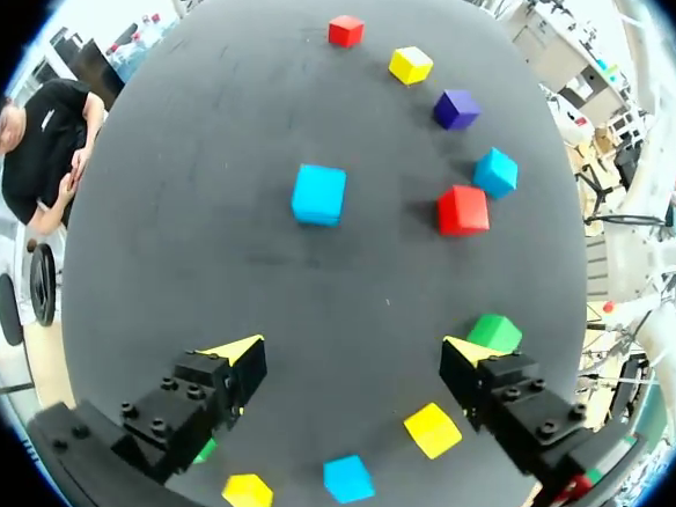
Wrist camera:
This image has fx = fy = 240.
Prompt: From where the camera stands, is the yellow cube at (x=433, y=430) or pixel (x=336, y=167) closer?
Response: the yellow cube at (x=433, y=430)

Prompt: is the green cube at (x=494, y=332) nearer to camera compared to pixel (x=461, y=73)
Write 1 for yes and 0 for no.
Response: 1

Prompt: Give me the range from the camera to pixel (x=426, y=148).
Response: 0.196 m

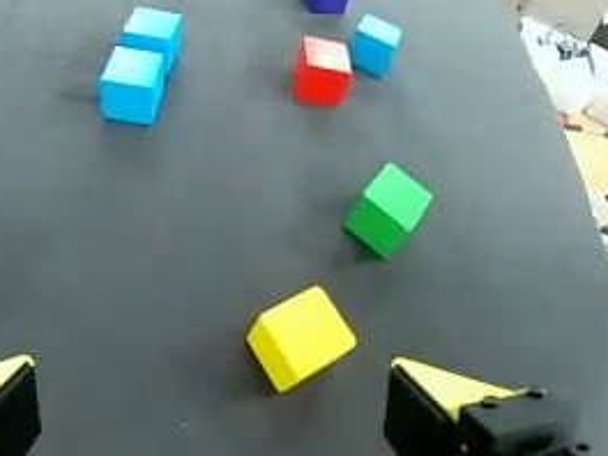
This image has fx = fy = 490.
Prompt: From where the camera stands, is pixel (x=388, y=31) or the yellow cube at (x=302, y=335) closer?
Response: the yellow cube at (x=302, y=335)

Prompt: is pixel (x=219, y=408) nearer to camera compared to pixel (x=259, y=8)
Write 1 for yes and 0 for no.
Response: 1

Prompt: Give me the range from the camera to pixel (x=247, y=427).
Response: 0.193 m

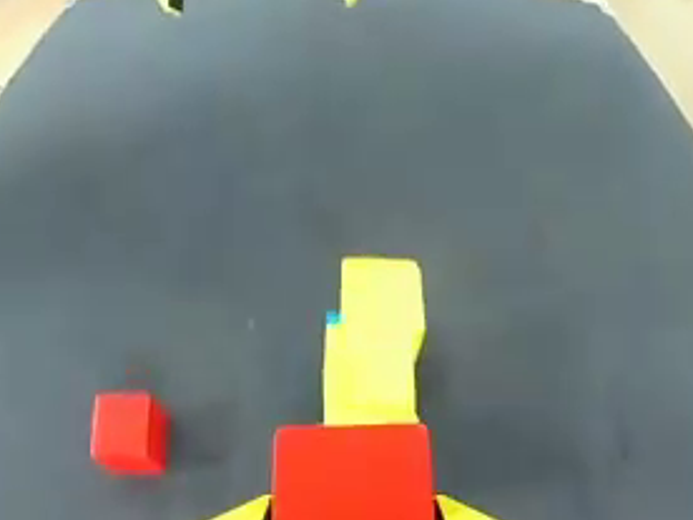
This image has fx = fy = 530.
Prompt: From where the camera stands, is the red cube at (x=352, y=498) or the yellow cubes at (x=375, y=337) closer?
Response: the red cube

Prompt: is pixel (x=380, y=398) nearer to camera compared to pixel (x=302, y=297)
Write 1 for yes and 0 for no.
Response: 1

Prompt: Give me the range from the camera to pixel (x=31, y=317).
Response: 0.288 m

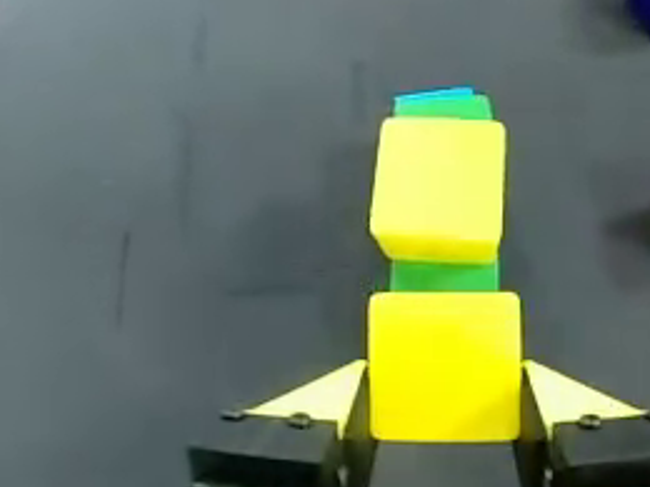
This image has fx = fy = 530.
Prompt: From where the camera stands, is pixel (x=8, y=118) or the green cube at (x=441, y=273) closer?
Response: the green cube at (x=441, y=273)

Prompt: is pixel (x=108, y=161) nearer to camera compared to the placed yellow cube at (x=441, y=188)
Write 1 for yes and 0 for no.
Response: 0

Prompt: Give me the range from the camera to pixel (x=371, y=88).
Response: 0.232 m

